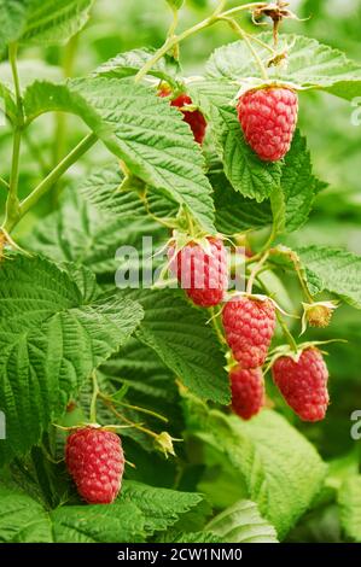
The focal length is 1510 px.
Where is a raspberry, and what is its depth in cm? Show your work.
Pixel: (95, 463)
Edge pixels: (87, 427), (104, 503)
Span in the image = sqrt((104 - 87)**2 + (503 - 427)**2) = 78 px
Physical span ~ 2.5 cm
Distance = focal length * physical span / span in the image = 1510 * 2.5 / 78 = 48.4 cm
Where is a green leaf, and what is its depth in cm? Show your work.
Pixel: (135, 135)
Edge pixels: (36, 82), (213, 205)
Span in the image = sqrt((213 - 36)**2 + (205 - 82)**2) = 216 px
Physical span ~ 6.7 cm
Distance = focal length * physical span / span in the image = 1510 * 6.7 / 216 = 46.8 cm
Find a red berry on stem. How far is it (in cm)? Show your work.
Pixel: (268, 121)
Edge pixels: (267, 87), (271, 161)
Span in the image = sqrt((271 - 267)**2 + (161 - 87)**2) = 74 px
Physical span ~ 2.4 cm
Distance = focal length * physical span / span in the image = 1510 * 2.4 / 74 = 49.0 cm
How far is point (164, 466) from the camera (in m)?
0.567
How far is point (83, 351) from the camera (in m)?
0.481
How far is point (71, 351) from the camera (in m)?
0.481
